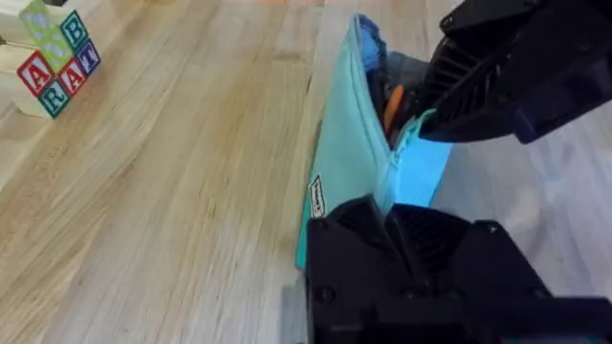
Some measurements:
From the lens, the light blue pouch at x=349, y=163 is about 21.6 cm away.
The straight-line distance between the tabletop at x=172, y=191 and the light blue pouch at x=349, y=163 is 16.1 cm.
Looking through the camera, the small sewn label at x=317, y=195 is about 23.5 cm away.
